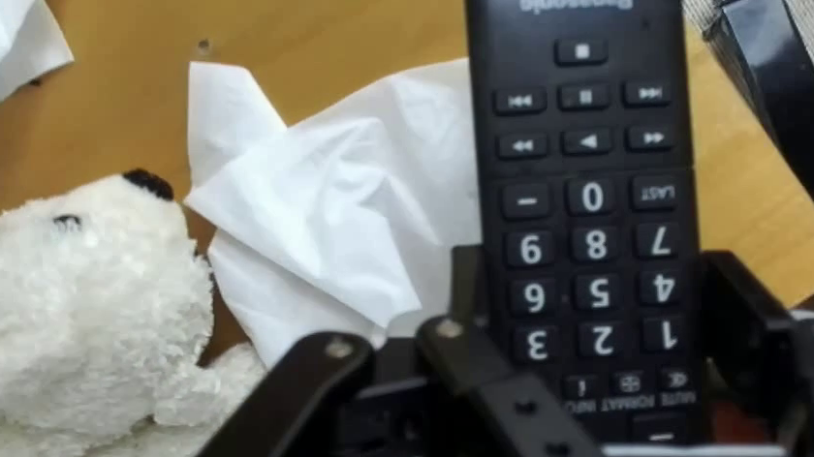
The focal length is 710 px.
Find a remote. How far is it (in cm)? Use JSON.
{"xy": [576, 45], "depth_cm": 15.7}
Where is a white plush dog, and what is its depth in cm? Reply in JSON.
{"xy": [38, 406], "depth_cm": 19.2}
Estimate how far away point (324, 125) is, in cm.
24.2
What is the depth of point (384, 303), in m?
0.239
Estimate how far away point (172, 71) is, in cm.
24.8
